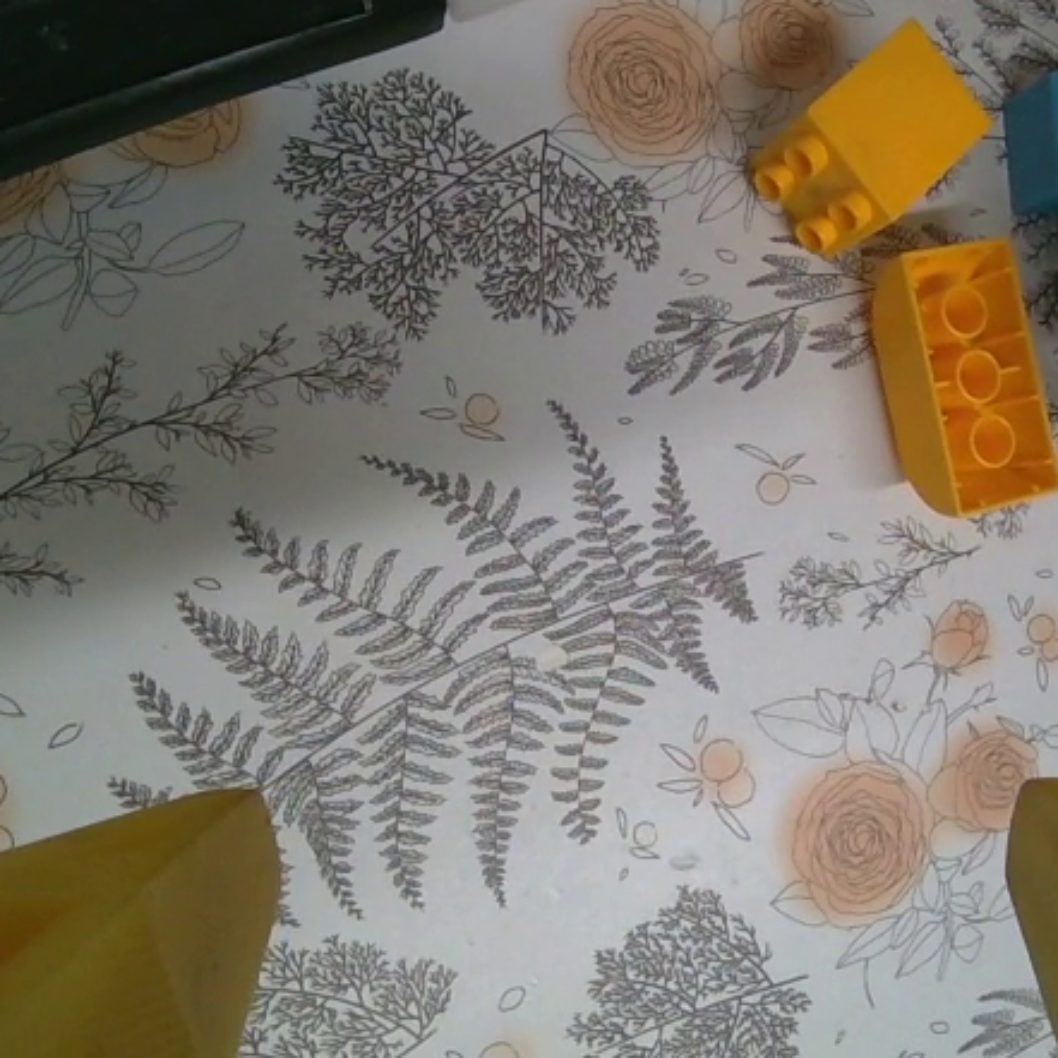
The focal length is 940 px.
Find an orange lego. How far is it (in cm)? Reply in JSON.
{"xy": [948, 315], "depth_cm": 23.1}
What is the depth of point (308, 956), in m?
0.19
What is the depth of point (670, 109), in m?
0.23
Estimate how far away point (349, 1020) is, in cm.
19.6
